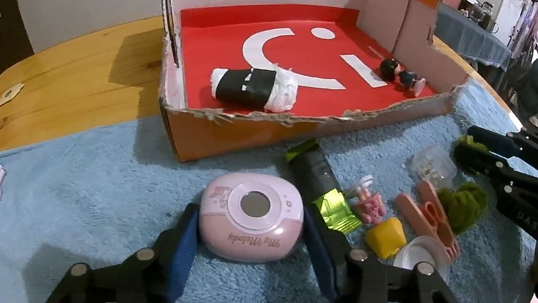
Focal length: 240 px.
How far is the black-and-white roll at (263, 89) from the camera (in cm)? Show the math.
Physical size ≈ 5.8 cm
Endpoints: (211, 91), (297, 88)
Size in the image = √((297 − 211)² + (91 − 88)²) = 86 px
Depth = focal length × physical size / size in the image = 240 × 5.8 / 86 = 16.2 cm
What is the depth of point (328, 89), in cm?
19.5
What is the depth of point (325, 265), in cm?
7.8
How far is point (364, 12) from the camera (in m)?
0.289
